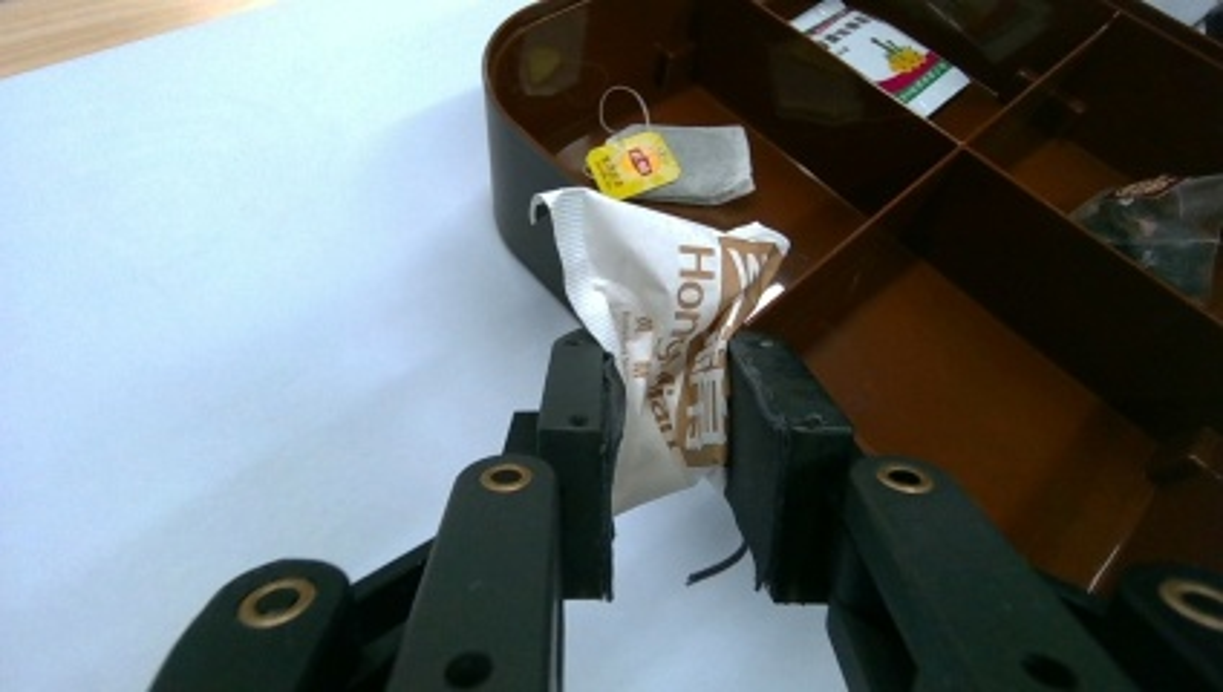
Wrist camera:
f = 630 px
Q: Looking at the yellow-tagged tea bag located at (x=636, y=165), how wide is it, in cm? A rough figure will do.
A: ~3 cm
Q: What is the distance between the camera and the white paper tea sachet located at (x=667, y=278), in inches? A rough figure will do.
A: ~4 in
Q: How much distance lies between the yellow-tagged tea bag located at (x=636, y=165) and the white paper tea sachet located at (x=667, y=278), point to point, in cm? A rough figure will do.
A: ~16 cm
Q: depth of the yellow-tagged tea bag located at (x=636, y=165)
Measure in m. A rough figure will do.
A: ~0.24 m
